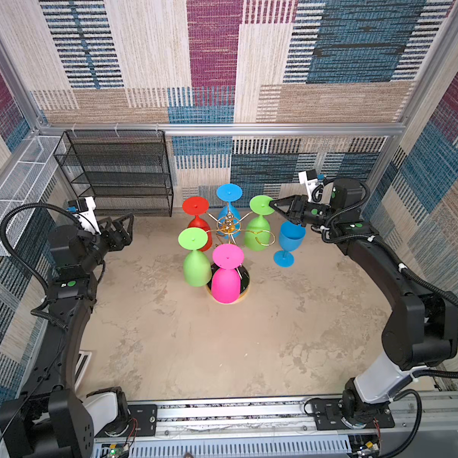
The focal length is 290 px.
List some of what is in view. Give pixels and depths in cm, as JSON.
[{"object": "black mesh shelf rack", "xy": [119, 166], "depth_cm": 110.2}]
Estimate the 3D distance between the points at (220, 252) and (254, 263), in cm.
37.3
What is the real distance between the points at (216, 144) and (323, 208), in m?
0.482
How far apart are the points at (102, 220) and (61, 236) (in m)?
0.195
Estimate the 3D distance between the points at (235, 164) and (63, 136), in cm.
59.5
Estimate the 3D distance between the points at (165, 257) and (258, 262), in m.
0.343
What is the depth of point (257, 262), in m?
1.061
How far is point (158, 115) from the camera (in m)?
0.942
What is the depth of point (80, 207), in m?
0.636
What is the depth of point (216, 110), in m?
0.931
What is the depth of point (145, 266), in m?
1.047
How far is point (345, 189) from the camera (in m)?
0.648
